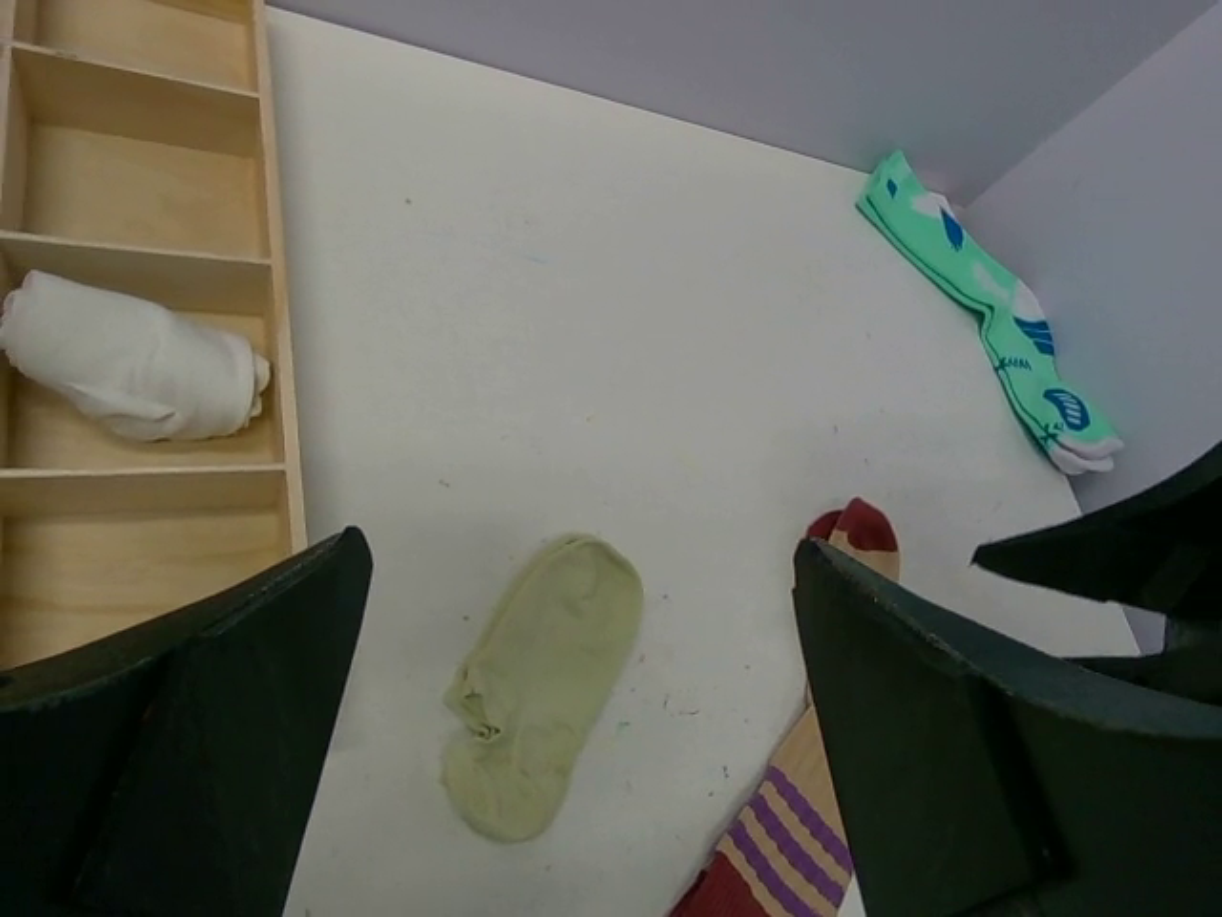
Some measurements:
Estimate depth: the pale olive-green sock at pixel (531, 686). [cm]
about 37.9 cm

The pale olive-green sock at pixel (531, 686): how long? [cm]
about 15.4 cm

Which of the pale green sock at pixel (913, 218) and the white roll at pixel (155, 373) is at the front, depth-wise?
the white roll

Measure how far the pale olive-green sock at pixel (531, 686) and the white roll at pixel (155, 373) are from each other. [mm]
about 226 mm

